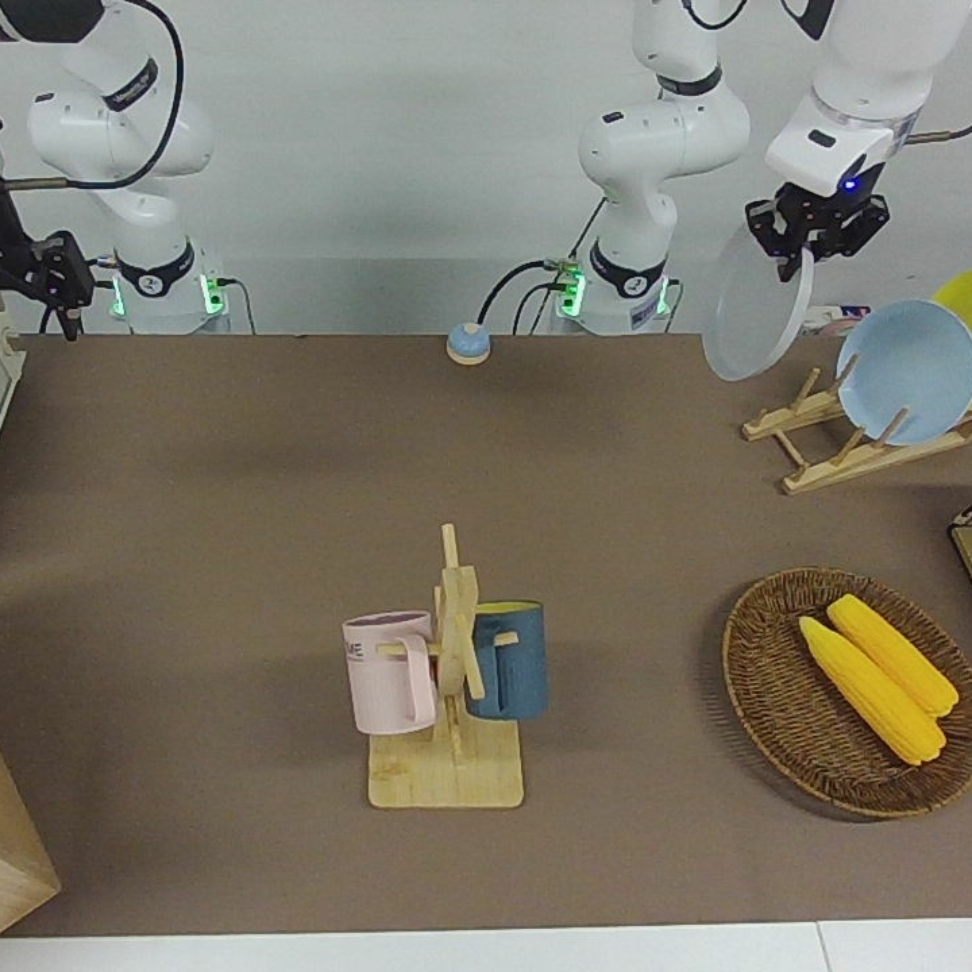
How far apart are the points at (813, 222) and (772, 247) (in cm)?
4.8
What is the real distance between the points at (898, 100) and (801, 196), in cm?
12.1
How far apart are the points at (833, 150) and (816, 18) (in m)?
0.102
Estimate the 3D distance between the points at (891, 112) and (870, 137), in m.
0.022
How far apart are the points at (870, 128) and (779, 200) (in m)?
0.130
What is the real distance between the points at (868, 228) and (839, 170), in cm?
16.4
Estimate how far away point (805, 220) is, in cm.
78.7
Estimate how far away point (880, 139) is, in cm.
66.9
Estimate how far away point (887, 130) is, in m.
0.667
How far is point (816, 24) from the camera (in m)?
0.661
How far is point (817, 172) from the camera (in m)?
0.676
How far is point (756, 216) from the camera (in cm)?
80.5
